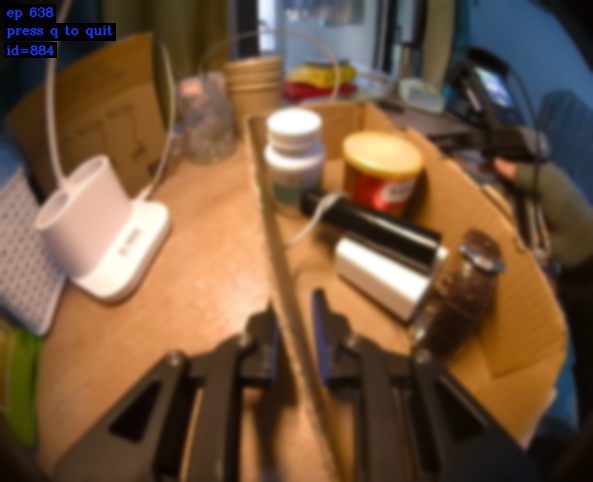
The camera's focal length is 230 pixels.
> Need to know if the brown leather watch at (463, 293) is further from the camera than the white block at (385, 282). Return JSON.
{"result": false}
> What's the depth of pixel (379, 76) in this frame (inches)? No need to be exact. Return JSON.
{"result_in": 17}
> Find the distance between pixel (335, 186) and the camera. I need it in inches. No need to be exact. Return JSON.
{"result_in": 8}
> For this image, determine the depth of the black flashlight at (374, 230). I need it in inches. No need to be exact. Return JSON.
{"result_in": 4}
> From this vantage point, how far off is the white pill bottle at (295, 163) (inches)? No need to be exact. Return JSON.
{"result_in": 5}
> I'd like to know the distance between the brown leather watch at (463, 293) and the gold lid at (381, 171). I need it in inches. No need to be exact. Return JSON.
{"result_in": 3}
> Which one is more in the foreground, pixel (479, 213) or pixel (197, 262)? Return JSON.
{"result": "pixel (479, 213)"}
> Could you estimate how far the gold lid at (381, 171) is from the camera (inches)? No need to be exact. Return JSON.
{"result_in": 5}
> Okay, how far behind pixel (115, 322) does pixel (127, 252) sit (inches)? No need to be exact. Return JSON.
{"result_in": 1}
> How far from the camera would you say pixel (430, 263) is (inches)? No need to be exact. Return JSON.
{"result_in": 4}
